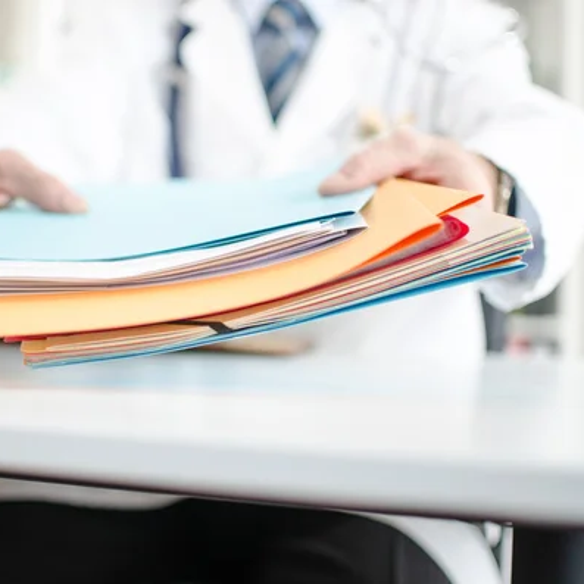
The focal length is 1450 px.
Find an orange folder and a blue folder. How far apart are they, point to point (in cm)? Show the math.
Orange folder: at (209, 294), depth ≈ 78.9 cm
Blue folder: at (361, 303), depth ≈ 78.4 cm
Difference in the image plane ≈ 8.2 cm
Depth difference = 78.9 - 78.4 = 0.5 cm
Straight-line distance = √(difference in the image plane² + depth difference²) = √(8.2² + 0.5²) = 8.2 cm
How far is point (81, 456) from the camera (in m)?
0.634
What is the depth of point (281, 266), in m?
0.803
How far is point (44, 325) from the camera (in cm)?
78.4
